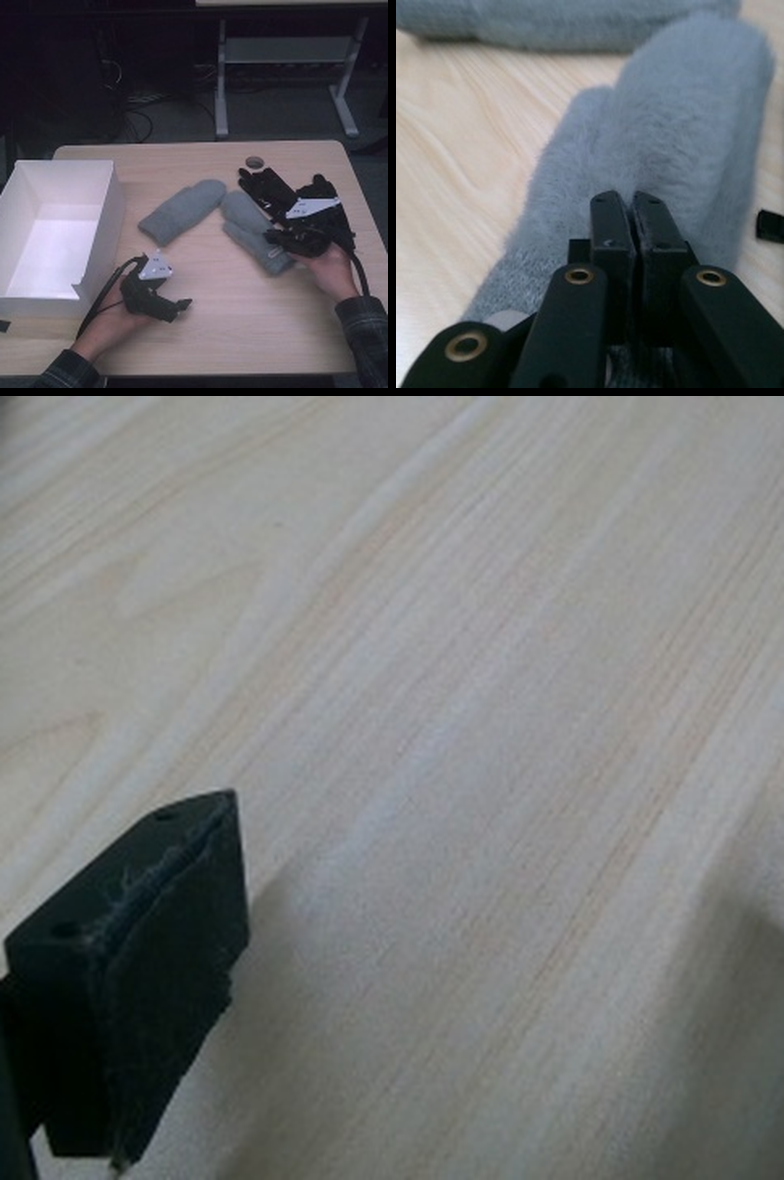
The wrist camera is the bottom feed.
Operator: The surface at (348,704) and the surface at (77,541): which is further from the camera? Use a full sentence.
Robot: Checking the surface at (348,704) against the surface at (77,541), the farther from the camera turns out to be the surface at (77,541).
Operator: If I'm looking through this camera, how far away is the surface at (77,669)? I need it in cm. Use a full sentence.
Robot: The surface at (77,669) has a depth from the camera of 13.3 centimeters.
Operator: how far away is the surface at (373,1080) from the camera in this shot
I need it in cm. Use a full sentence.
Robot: The picture puts the surface at (373,1080) at a depth of 9.7 centimeters.
